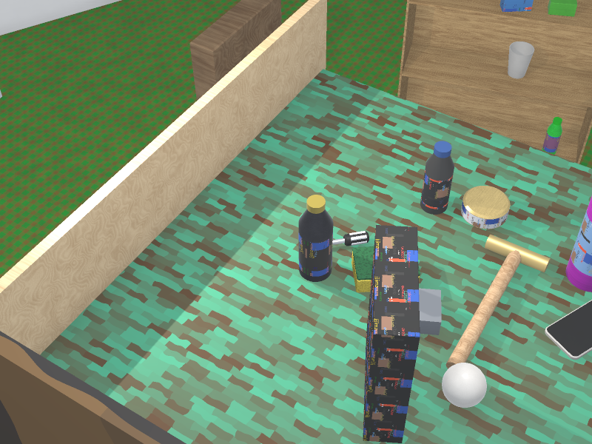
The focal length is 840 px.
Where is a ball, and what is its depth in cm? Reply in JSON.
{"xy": [464, 385], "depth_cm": 123.5}
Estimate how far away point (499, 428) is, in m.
1.254
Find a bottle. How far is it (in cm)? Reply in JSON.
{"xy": [437, 180], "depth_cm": 148.9}
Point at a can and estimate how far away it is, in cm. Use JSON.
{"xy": [485, 207], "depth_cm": 151.6}
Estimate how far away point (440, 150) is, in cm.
145.7
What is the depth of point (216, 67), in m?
2.436
